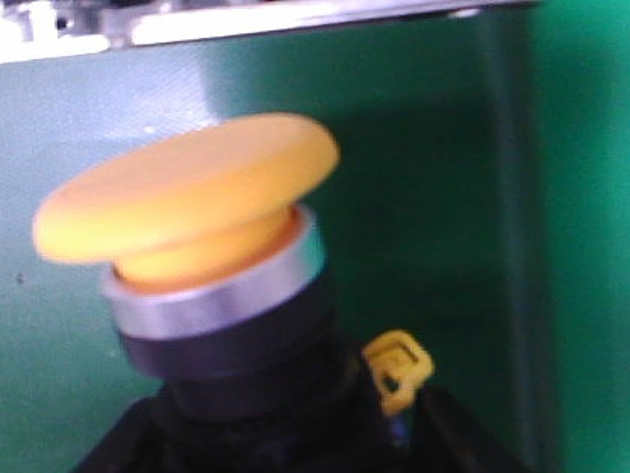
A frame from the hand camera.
the point at (241,182) or the point at (190,125) in front: the point at (241,182)
camera range to the point at (24,194): 0.150 m
the point at (296,385) / the point at (24,194) distance: 0.084 m
